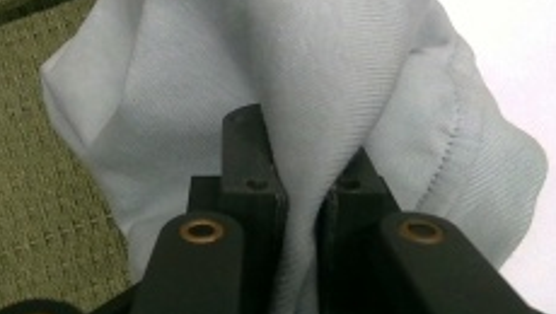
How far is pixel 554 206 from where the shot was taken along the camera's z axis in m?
0.430

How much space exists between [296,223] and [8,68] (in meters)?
0.374

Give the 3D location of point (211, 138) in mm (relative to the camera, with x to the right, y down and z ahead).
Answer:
(-16, -4, 125)

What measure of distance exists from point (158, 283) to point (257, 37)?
5.0cm

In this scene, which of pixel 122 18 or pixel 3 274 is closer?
pixel 122 18

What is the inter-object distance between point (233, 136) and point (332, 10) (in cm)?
2.9

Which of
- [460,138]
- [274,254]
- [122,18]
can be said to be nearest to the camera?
[274,254]

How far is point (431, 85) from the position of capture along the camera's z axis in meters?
0.115

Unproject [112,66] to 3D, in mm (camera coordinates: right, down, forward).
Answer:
(-47, -26, 145)

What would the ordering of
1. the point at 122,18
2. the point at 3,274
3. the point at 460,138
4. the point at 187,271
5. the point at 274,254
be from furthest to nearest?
the point at 3,274 > the point at 122,18 > the point at 460,138 > the point at 274,254 > the point at 187,271

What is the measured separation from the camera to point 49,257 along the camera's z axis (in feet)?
1.249

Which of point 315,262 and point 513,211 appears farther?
point 513,211

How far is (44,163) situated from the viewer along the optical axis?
38.4 cm

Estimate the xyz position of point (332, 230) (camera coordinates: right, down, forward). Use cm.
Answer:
(0.8, 1.1, 8.4)

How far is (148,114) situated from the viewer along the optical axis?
12.1 centimetres

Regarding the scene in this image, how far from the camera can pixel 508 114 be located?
1.414ft

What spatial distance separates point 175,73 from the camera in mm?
117

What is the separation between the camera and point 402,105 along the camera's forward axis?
4.40 inches

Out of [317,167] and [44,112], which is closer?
[317,167]

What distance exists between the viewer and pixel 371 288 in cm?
7.9

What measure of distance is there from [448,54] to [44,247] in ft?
1.134

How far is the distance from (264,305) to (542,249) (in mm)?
398

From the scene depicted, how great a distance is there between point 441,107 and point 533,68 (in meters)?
0.368
